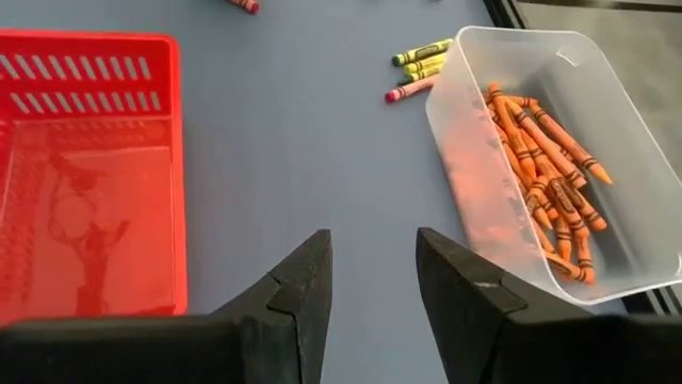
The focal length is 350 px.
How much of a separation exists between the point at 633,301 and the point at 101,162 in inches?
14.56

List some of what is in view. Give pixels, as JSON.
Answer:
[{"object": "clear tray", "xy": [554, 149]}]

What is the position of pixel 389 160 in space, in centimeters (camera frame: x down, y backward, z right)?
(-2.0, -25.6, 3.7)

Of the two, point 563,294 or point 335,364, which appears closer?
point 563,294

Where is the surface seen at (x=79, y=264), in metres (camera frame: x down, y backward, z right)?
(0.041, -0.182, -0.139)

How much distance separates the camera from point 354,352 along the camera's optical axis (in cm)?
19.8

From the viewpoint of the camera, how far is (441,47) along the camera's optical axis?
310 mm

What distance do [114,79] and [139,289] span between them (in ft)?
0.392

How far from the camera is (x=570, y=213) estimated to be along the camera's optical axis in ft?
0.834

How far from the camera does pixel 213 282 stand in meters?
0.195

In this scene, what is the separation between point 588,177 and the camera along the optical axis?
268 mm

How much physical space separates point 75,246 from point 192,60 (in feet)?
0.480

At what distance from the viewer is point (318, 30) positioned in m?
0.291

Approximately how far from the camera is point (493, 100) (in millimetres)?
287

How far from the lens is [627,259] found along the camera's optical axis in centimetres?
24.5

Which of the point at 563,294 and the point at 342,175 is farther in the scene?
the point at 342,175

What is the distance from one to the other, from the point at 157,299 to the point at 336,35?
0.784ft

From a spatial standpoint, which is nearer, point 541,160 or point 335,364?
point 335,364
